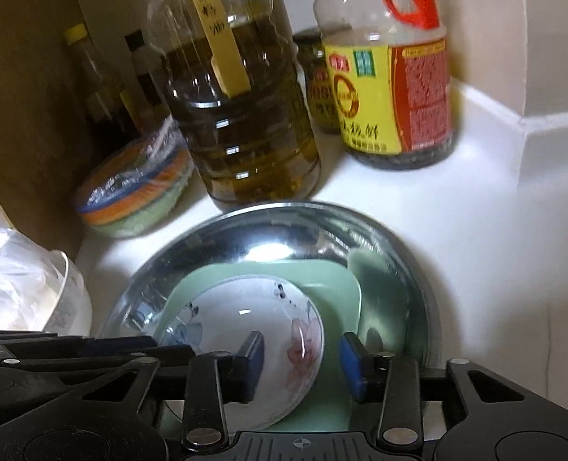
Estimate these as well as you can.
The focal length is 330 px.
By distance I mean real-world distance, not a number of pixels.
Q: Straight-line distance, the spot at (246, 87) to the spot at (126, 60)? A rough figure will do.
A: 12in.
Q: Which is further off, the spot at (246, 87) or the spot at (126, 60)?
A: The spot at (126, 60).
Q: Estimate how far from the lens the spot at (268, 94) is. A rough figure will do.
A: 9in.
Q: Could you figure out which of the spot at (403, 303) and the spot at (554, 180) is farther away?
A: The spot at (554, 180).
